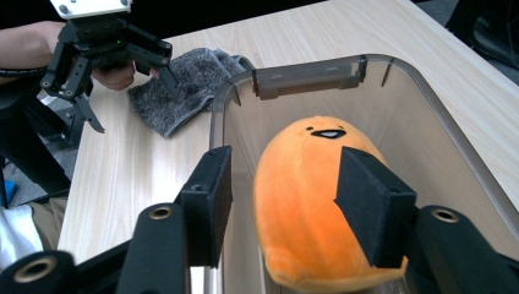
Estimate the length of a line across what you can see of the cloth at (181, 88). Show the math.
Physical span ≈ 15.1 cm
Edge pixels: (142, 118), (227, 53)
Apparent span = √((227 − 142)² + (118 − 53)²) = 107 px
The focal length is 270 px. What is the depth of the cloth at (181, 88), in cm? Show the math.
Depth = focal length × physical span ÷ apparent span = 270 × 15.1 ÷ 107 = 38.1 cm
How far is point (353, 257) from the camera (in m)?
0.161
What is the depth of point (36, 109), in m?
1.169
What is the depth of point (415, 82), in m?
0.213
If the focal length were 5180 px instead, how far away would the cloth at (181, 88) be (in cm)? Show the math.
Depth = focal length × physical span ÷ apparent span = 5180 × 15.1 ÷ 107 = 731.0 cm
